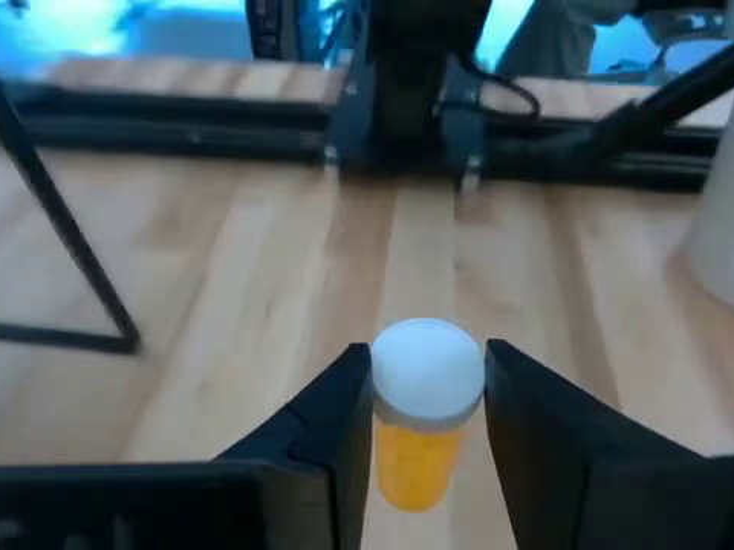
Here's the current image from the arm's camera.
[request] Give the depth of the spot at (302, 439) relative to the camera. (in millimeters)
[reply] approx. 64 mm
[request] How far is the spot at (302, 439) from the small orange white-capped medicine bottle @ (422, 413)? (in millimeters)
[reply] approx. 41 mm
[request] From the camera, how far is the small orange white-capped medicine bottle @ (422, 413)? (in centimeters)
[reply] approx. 10.0 cm
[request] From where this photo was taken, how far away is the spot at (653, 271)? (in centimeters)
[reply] approx. 31.9 cm
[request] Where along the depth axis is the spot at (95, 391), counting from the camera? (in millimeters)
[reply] approx. 260 mm
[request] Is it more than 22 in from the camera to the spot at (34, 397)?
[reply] no
